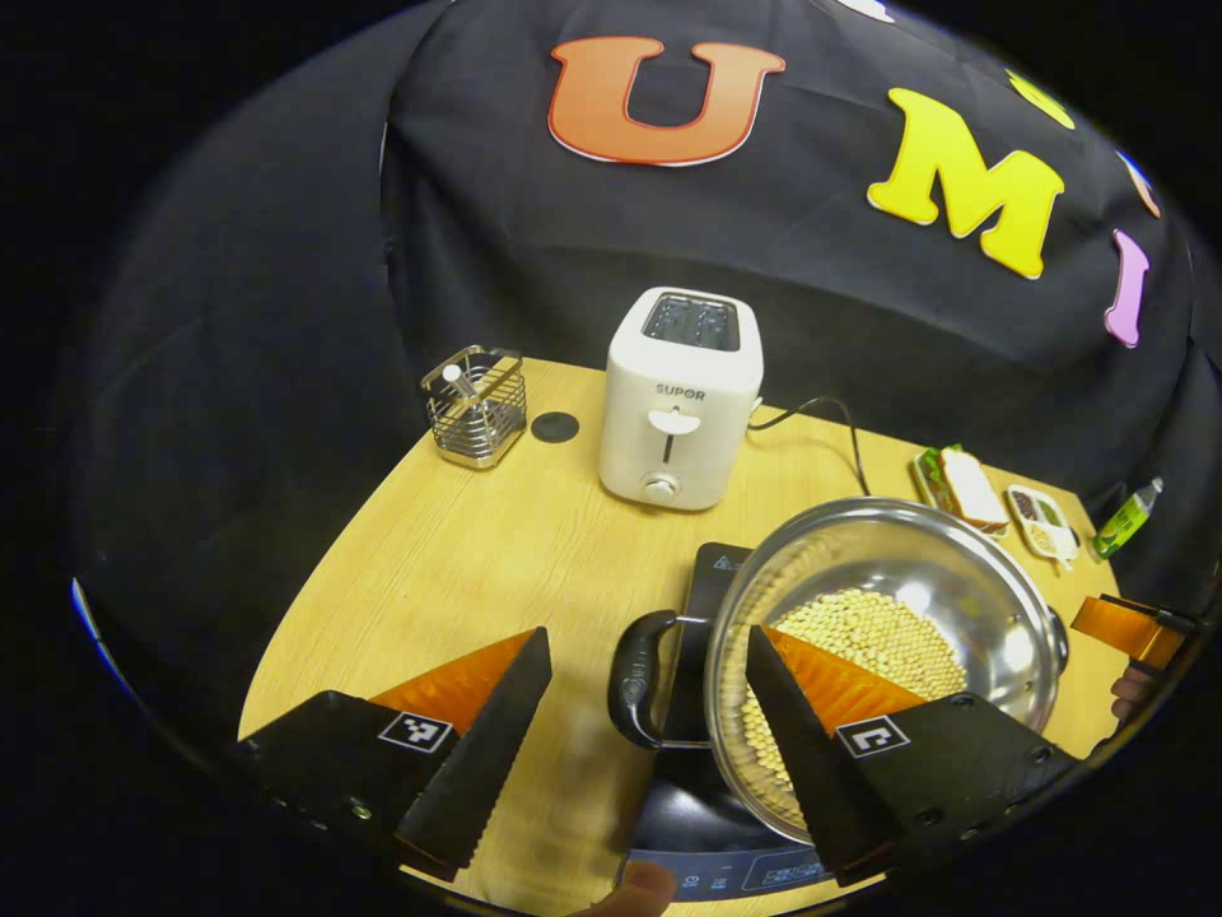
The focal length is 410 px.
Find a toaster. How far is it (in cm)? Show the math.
Position in the image: (684, 394)
Edges: (606, 387), (751, 412)
Apparent size = √((751 - 606)² + (412 - 387)²) = 147 px
True size ≈ 10.7 cm
Distance = focal length × true size / apparent size = 410 × 10.7 / 147 = 29.8 cm
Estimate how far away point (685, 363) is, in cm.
27.0
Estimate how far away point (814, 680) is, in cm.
10.5
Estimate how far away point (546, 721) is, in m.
0.201
